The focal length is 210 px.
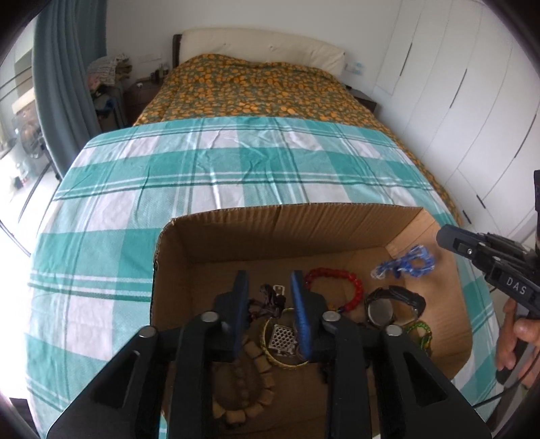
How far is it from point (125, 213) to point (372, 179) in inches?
17.46

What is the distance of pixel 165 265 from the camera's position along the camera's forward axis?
141 mm

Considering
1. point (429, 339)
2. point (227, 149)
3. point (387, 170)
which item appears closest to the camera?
point (429, 339)

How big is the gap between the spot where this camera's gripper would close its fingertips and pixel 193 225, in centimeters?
7.4

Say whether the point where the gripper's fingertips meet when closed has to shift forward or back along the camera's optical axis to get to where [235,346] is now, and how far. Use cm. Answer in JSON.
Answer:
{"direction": "back", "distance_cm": 6.3}

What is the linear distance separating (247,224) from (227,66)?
1813 mm

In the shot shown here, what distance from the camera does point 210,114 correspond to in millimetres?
1043

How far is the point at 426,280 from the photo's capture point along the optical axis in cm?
20.6

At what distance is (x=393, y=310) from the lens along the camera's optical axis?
0.217 metres

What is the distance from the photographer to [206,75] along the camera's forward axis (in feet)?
4.325

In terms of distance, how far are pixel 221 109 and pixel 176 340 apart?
51.06 inches

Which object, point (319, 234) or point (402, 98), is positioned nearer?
point (319, 234)

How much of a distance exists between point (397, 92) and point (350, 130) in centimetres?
216.6

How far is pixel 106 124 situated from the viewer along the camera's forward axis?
4.214 feet

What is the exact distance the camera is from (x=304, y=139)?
0.427 meters

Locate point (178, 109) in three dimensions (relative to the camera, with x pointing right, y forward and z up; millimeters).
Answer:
(-556, 1063, 708)

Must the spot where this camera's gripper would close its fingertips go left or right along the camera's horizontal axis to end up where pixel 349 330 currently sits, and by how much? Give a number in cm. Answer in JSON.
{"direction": "right", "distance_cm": 3.1}

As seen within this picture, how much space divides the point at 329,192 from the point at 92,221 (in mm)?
384

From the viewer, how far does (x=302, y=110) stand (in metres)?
1.228

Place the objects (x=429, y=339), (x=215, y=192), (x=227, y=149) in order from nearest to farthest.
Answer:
1. (x=429, y=339)
2. (x=215, y=192)
3. (x=227, y=149)

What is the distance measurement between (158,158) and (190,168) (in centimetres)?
7.6

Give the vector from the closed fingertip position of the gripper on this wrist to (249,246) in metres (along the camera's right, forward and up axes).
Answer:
(-0.019, 0.076, 0.012)

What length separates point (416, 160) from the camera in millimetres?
1089

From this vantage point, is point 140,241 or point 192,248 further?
point 140,241

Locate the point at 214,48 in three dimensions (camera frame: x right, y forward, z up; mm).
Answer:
(-490, 1349, 1589)

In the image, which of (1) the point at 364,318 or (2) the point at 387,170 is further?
(2) the point at 387,170

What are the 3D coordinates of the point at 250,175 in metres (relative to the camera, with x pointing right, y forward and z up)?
(-0.028, 0.331, 0.078)
